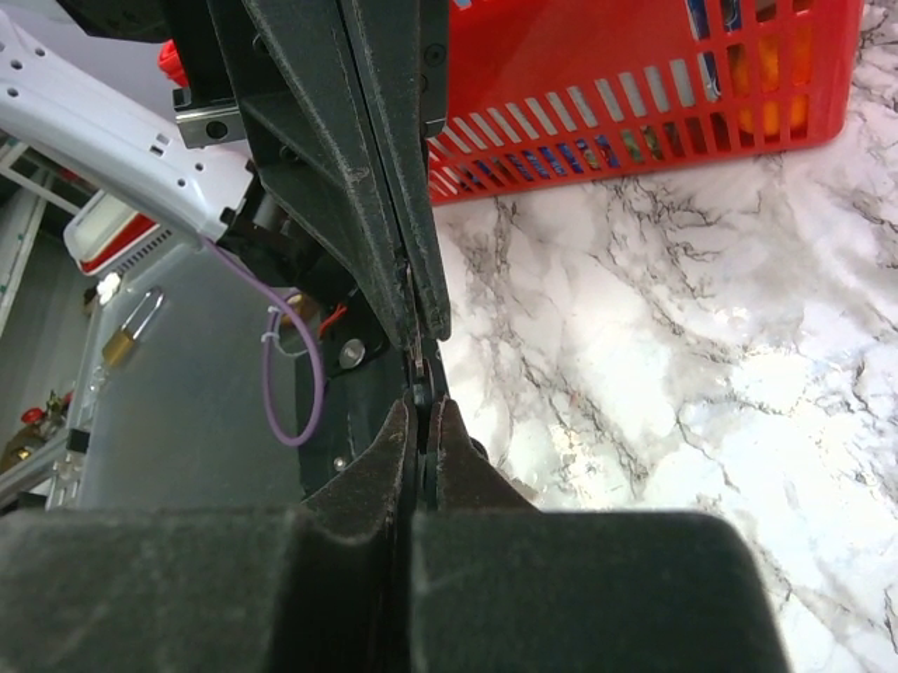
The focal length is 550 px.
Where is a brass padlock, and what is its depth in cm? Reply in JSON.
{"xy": [119, 344], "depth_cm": 77.9}
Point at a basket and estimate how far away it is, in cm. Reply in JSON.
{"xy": [571, 90], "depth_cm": 34.2}
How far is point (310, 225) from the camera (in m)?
0.15
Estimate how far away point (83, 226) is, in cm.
193.8
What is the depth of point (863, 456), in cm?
27.3
